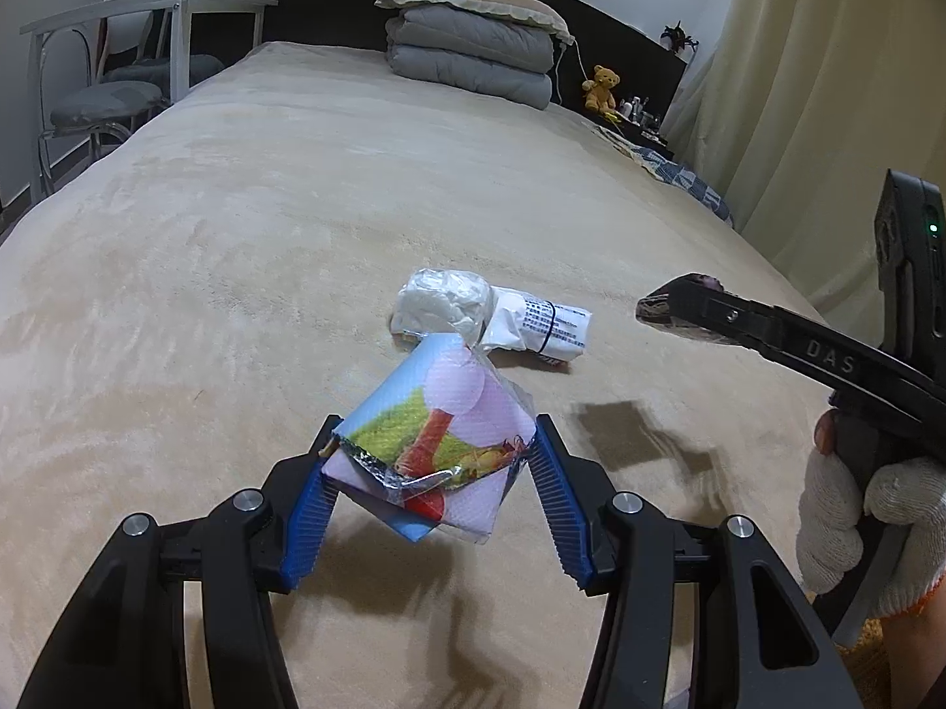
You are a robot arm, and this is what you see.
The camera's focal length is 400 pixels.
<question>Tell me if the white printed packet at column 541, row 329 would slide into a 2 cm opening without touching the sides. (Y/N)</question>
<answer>N</answer>
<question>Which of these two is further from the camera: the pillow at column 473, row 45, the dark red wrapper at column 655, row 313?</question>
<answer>The pillow</answer>
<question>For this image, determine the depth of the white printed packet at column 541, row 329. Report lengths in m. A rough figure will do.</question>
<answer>Approximately 0.25 m</answer>
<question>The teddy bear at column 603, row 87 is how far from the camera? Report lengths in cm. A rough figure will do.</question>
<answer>Approximately 168 cm</answer>
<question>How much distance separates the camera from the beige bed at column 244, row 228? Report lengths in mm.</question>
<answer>Approximately 267 mm</answer>
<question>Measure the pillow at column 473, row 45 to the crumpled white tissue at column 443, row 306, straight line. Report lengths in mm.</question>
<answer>Approximately 1316 mm</answer>
